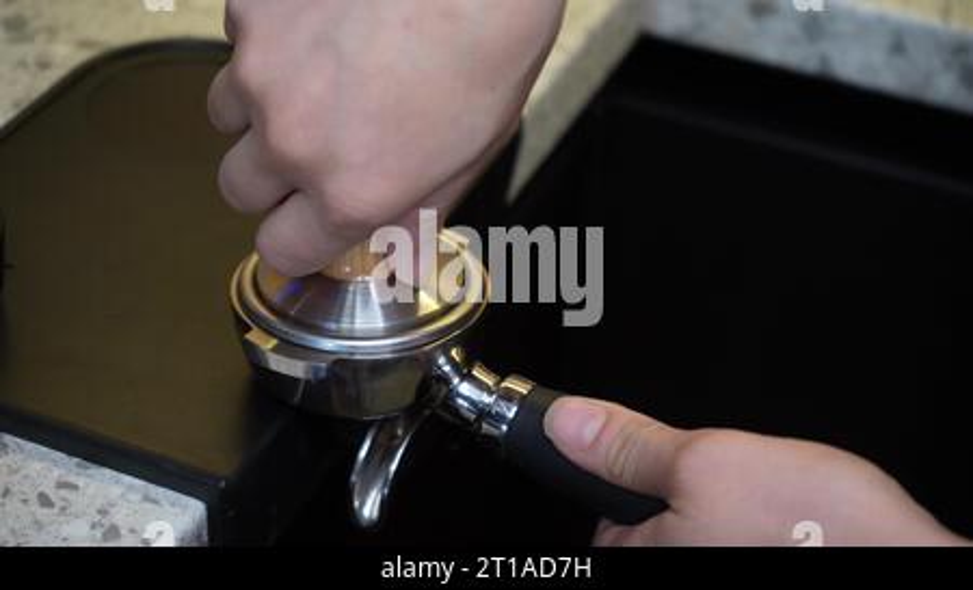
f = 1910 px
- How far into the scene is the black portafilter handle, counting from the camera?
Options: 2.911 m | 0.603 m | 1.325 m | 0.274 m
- 0.603 m
